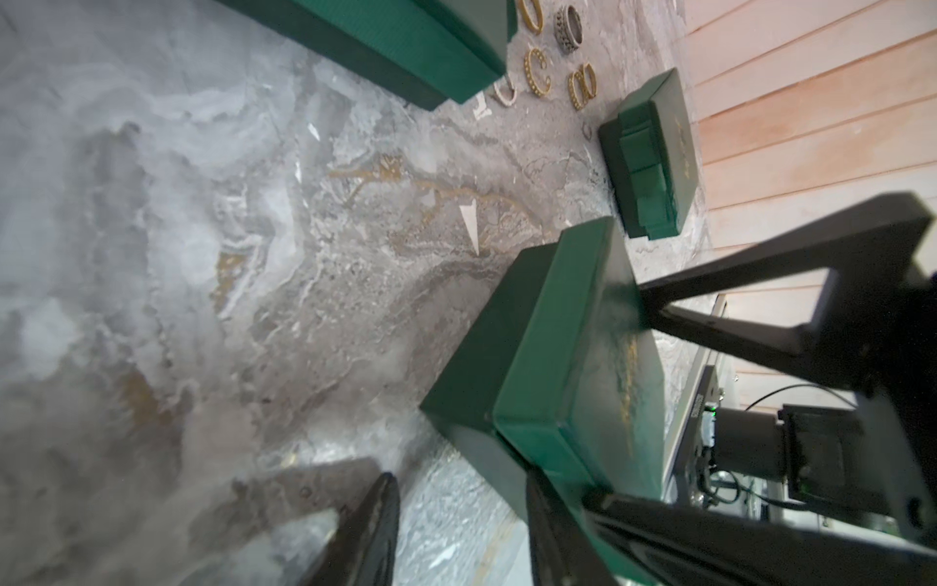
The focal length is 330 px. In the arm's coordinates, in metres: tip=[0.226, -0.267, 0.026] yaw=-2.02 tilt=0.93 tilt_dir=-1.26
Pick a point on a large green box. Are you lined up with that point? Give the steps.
Large green box: pixel (548, 391)
Spot straight below the gripper: (426, 470)
Error right in the image ≈ 0.001 m
Error up in the image ≈ 0.027 m
Image right, in the arm's axes = (cos(yaw), sin(yaw)) = (cos(-2.02), sin(-2.02)) = (-0.434, -0.901)
Image up, in the arm's axes = (-sin(yaw), cos(yaw)) = (0.901, -0.434)
Move = error right × image right + error up × image up = 0.001 × (-0.434, -0.901) + 0.027 × (0.901, -0.434) = (0.024, -0.013) m
New position = tip + move = (0.226, -0.267) + (0.024, -0.013) = (0.250, -0.280) m
Length of the move = √(0.024² + (-0.013)²) = 0.027 m
Lined up (within 0.02 m)? 0.027 ≥ 0.02, so no
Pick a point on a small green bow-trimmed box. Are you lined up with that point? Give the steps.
Small green bow-trimmed box: pixel (645, 139)
Spot straight below the gripper: (426, 470)
Error right in the image ≈ 0.137 m
Error up in the image ≈ 0.149 m
Image right, in the arm's axes = (cos(yaw), sin(yaw)) = (cos(-2.02), sin(-2.02)) = (-0.434, -0.901)
Image up, in the arm's axes = (-sin(yaw), cos(yaw)) = (0.901, -0.434)
Move = error right × image right + error up × image up = 0.137 × (-0.434, -0.901) + 0.149 × (0.901, -0.434) = (0.075, -0.188) m
New position = tip + move = (0.226, -0.267) + (0.075, -0.188) = (0.301, -0.455) m
Length of the move = √(0.075² + (-0.188)²) = 0.202 m
Lined up (within 0.02 m)? 0.202 ≥ 0.02, so no
